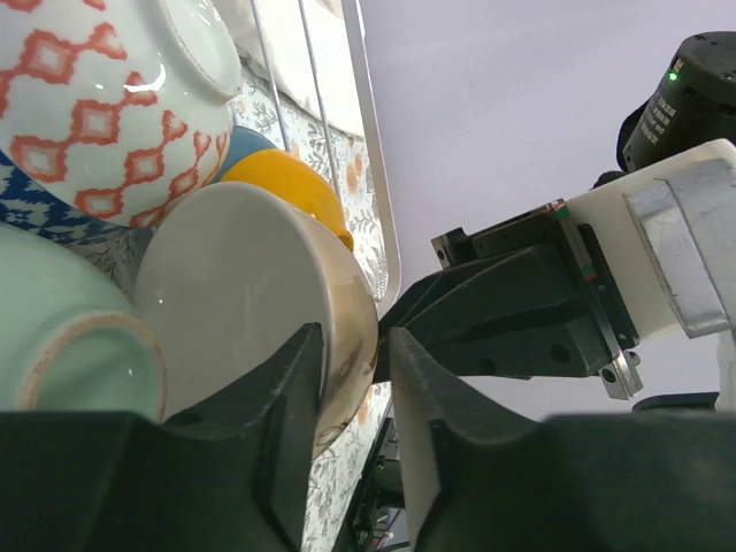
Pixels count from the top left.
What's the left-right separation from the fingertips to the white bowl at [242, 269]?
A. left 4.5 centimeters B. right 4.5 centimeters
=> A. left 4.5 centimeters
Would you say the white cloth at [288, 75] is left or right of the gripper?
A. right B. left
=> B. left
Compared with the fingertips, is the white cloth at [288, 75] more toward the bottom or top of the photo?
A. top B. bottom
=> A. top
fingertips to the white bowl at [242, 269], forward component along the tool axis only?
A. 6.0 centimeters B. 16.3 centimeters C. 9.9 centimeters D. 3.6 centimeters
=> D. 3.6 centimeters
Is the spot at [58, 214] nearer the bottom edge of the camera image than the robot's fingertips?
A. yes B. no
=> B. no
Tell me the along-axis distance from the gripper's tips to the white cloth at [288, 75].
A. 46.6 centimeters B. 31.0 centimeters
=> B. 31.0 centimeters
